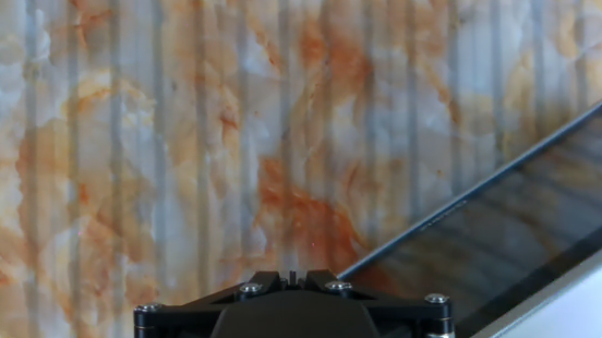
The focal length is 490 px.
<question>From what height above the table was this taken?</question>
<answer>47 cm.</answer>
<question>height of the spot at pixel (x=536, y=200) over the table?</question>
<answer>0 cm.</answer>
